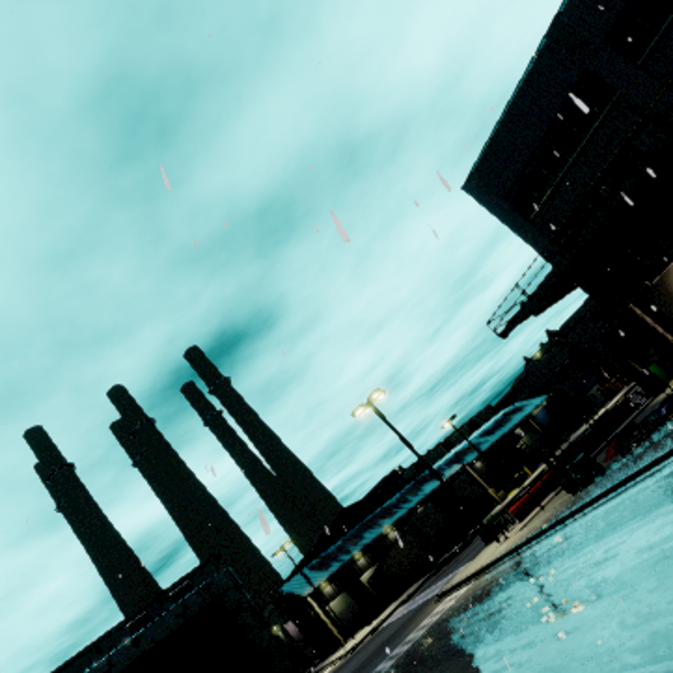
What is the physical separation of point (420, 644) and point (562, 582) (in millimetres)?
10349

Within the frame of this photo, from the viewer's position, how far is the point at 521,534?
91.3 ft

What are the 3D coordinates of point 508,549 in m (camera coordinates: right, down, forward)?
(7.47, 9.61, 26.62)

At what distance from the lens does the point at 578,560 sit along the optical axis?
16.3 metres

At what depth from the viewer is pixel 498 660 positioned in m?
13.3

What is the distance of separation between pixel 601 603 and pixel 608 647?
94.0 inches

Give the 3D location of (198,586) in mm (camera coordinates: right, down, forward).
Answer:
(-840, 1506, 3373)

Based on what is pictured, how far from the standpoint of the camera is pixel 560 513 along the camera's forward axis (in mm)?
24272

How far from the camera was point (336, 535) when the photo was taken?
63.2m

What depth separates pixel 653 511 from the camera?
15.0 metres

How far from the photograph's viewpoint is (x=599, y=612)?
37.1 ft

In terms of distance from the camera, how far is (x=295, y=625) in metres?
57.8

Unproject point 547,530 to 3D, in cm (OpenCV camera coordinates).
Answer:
(812, 776, 2374)

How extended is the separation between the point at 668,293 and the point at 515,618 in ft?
62.3

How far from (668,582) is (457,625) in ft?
41.1

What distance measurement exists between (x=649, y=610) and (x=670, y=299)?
2244 cm

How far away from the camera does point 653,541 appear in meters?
12.9
